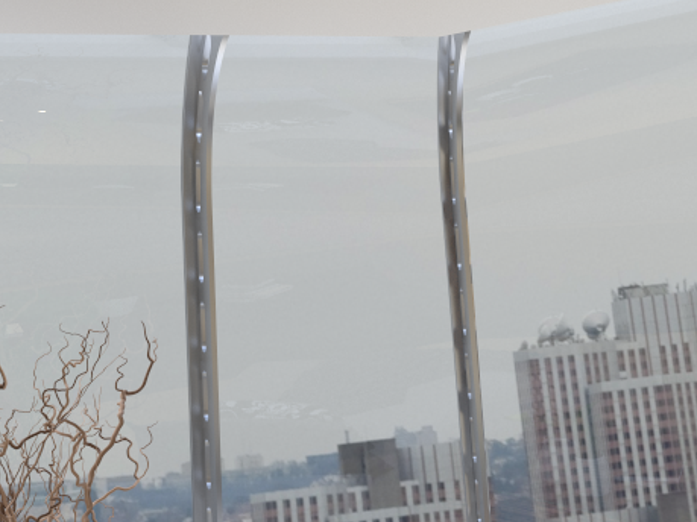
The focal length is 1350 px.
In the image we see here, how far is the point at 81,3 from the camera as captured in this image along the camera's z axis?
174 inches

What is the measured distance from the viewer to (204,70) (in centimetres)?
553

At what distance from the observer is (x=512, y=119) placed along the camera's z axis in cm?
599

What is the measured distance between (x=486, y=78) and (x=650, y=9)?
77cm

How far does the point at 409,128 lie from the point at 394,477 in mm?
1595

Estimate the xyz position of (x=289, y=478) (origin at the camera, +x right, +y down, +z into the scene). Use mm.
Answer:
(-264, 977, 6041)

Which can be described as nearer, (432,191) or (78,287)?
(78,287)

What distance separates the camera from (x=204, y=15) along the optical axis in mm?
4587

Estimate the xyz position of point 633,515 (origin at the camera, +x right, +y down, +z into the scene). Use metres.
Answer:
(1.32, 1.17, 6.09)

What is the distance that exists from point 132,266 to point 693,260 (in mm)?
2441

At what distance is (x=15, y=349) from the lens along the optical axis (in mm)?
5693

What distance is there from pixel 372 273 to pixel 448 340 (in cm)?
48

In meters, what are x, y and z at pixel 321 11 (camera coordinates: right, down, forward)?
(-0.09, -0.85, 4.64)

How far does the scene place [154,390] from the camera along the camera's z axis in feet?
19.2

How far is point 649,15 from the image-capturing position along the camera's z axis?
5593 millimetres

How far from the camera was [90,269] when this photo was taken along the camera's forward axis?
18.9 ft

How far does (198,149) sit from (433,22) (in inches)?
52.5

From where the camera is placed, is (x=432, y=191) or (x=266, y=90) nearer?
(x=266, y=90)

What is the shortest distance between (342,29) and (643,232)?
6.16 feet

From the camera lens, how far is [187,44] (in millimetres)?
5509
